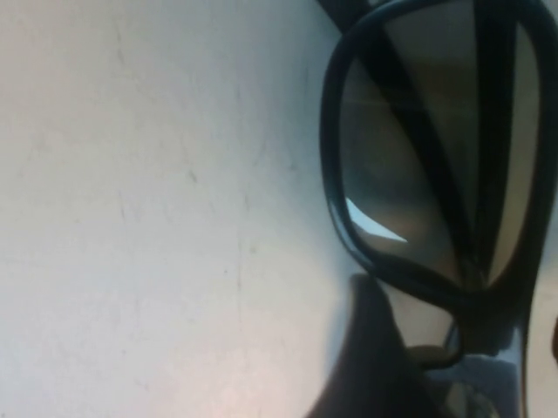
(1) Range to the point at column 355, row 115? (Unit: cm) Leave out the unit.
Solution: 13.3
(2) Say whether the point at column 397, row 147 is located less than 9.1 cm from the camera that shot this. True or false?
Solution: false
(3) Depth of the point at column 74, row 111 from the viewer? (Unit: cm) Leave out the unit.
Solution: 13.0
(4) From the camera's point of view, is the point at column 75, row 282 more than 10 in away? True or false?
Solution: false
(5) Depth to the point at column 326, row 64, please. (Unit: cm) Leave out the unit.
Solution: 12.9
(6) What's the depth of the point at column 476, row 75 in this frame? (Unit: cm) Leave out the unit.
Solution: 13.2
